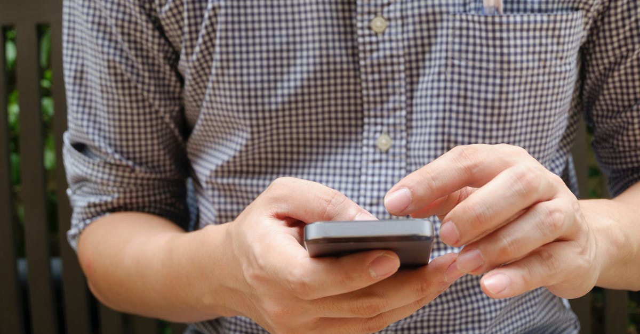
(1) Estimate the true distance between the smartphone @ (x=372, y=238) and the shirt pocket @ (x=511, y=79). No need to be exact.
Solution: about 21 cm
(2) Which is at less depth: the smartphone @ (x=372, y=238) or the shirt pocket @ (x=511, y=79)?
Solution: the smartphone
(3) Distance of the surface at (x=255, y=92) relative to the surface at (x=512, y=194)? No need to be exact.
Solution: about 21 cm
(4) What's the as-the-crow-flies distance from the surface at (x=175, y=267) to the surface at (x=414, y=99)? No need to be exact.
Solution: about 19 cm
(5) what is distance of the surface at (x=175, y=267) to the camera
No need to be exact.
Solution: about 55 cm
